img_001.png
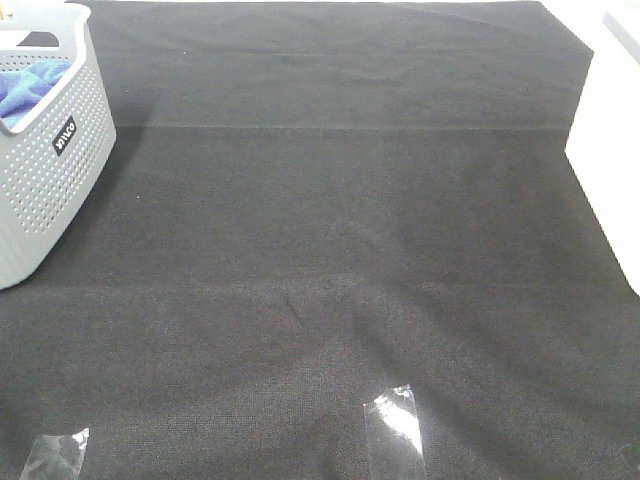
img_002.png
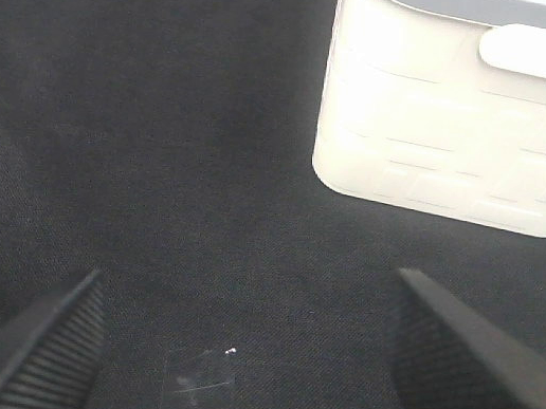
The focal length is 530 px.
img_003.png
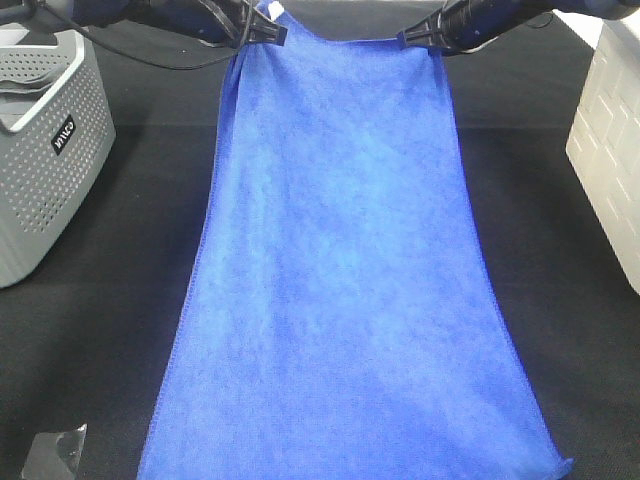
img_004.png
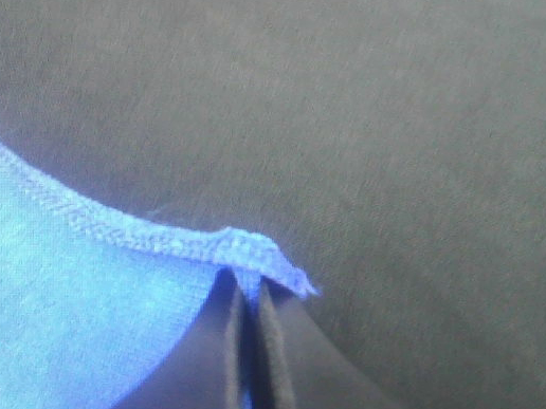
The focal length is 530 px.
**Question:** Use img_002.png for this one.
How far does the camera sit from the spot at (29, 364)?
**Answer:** 3.2in

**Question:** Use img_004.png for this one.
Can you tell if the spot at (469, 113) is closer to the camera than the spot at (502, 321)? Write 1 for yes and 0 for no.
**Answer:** 0

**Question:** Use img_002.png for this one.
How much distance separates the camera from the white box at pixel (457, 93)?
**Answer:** 12.9in

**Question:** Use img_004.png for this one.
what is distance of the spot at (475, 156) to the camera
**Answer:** 12.8in

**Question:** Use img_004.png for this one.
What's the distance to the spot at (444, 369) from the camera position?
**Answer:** 10.4in

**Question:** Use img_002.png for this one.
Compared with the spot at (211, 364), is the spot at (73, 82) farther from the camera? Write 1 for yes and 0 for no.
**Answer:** 1

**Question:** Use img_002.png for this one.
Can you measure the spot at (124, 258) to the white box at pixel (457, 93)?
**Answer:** 10.0in

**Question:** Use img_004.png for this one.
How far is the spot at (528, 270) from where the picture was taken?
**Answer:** 11.6in

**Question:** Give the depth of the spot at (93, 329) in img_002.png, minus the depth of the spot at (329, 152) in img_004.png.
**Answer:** -7.9in

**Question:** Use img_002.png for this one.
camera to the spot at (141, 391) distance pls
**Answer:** 13.4in

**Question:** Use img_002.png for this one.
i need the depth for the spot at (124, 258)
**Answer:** 15.3in

